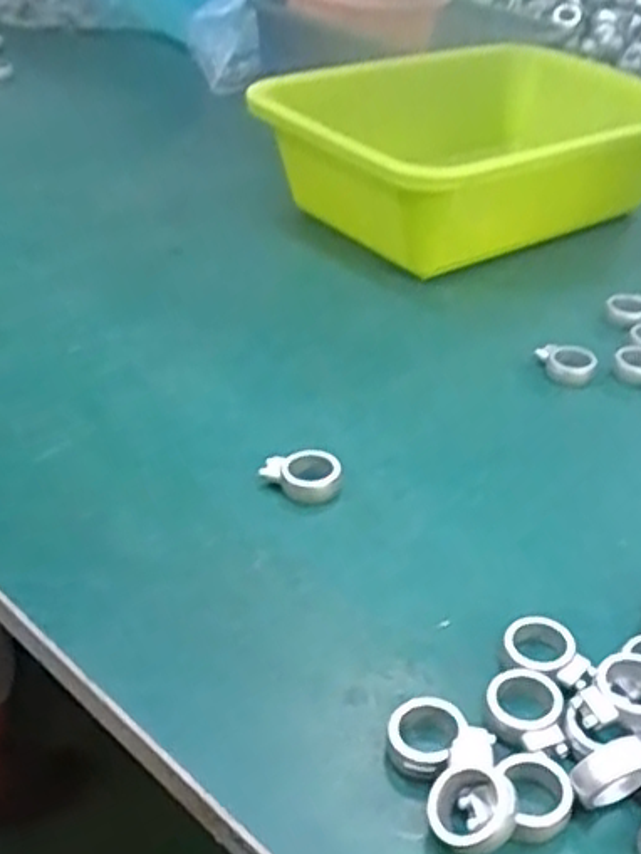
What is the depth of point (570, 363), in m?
0.491
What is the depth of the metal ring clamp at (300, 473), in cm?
40.4
